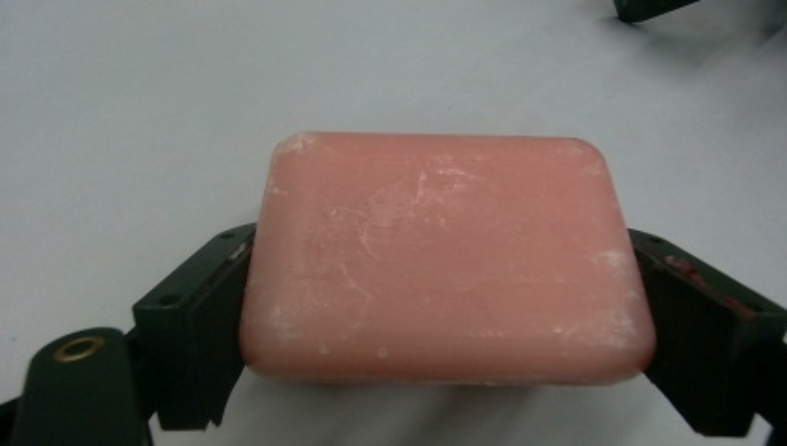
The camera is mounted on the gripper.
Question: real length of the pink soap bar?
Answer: 7.3cm.

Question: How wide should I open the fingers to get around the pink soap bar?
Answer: 5.0cm.

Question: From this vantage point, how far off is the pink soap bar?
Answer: 7.4cm.

